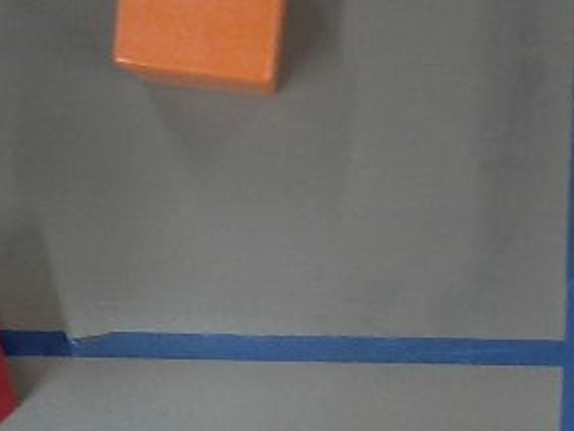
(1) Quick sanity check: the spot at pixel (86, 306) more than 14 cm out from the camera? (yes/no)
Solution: Yes.
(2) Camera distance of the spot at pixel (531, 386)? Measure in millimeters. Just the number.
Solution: 341
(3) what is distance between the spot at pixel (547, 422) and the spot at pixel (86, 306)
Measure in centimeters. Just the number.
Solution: 17.8
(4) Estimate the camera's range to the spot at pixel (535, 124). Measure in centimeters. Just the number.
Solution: 33.8
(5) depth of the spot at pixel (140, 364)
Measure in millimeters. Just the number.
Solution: 342
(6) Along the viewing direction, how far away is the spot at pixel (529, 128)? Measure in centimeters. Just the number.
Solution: 33.8
